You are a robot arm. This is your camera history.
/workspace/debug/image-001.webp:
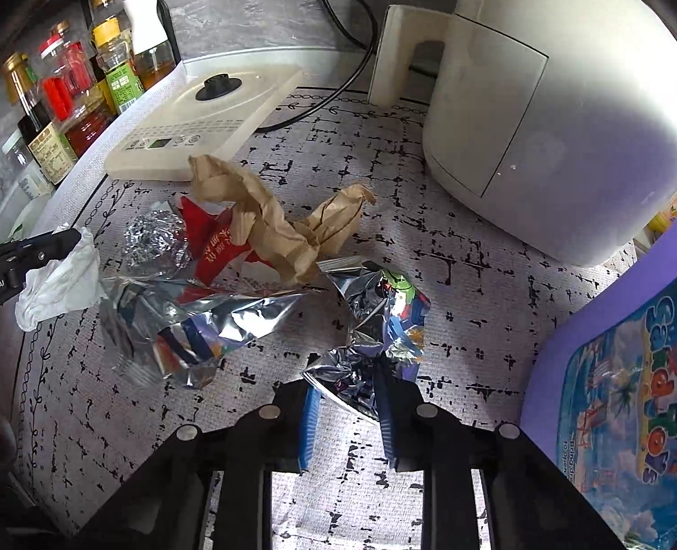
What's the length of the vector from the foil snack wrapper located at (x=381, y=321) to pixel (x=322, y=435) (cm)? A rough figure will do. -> 7
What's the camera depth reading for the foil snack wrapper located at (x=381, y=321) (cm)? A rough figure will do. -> 12
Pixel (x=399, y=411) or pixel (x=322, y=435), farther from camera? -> pixel (x=322, y=435)
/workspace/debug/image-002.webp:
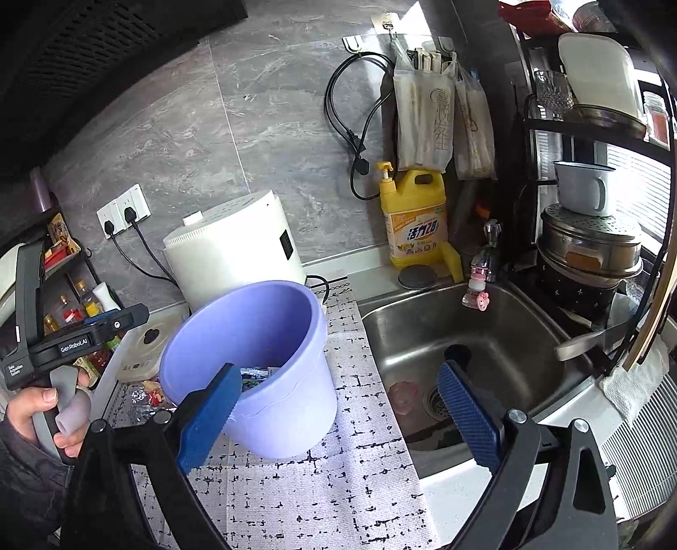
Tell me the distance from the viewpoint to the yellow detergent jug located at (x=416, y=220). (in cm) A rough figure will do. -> 51
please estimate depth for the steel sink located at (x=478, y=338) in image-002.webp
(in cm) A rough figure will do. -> 51
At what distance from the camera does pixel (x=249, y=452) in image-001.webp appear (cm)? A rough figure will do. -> 6
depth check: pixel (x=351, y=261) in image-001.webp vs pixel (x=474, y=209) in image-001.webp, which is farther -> pixel (x=474, y=209) in image-001.webp
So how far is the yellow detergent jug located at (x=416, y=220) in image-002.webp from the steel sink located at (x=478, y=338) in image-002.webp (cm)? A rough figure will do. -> 29
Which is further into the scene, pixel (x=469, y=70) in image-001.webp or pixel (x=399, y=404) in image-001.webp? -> pixel (x=469, y=70) in image-001.webp
